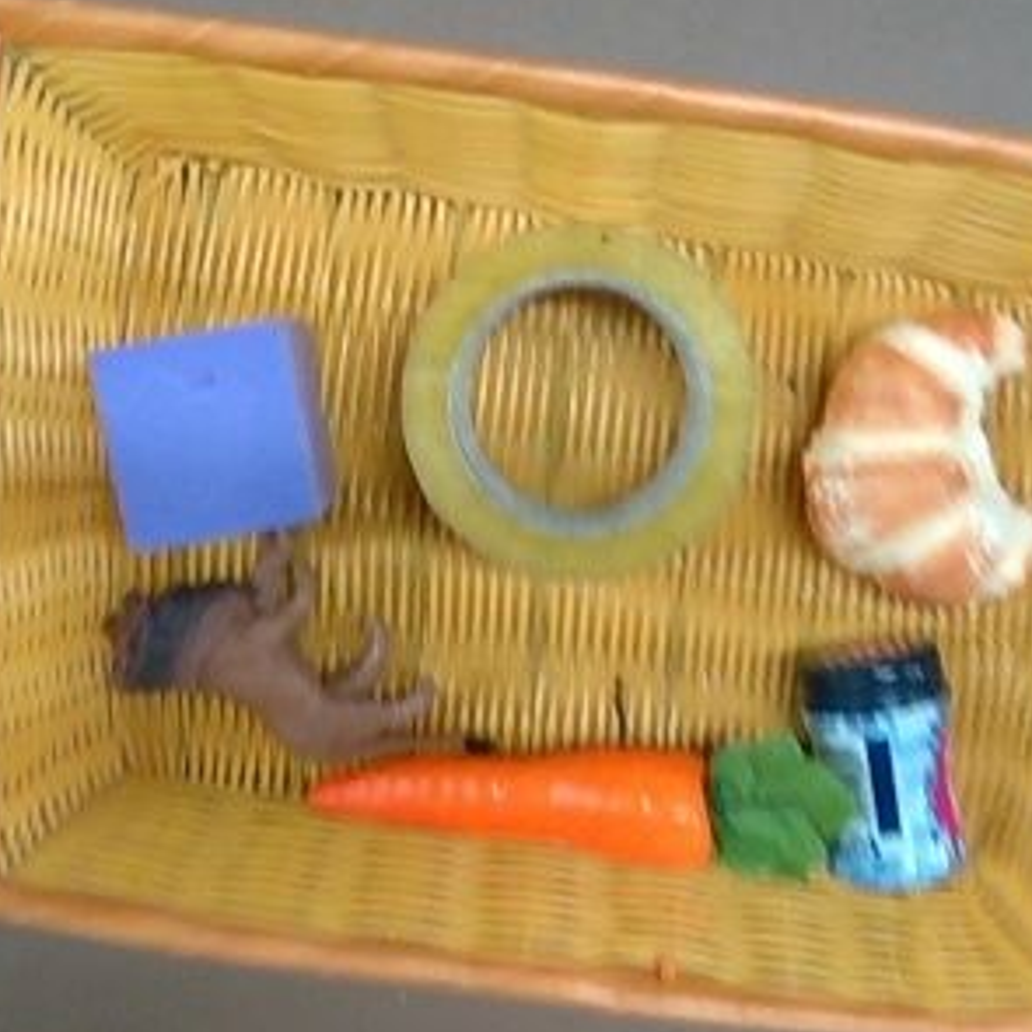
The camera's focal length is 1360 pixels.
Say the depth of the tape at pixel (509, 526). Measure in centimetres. 42.9 cm from the camera.
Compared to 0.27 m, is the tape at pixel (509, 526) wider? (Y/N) N
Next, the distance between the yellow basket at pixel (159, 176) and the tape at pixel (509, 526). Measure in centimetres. Somewhere around 16.6 cm.
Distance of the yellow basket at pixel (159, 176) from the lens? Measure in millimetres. The camera is 446 mm from the yellow basket at pixel (159, 176).
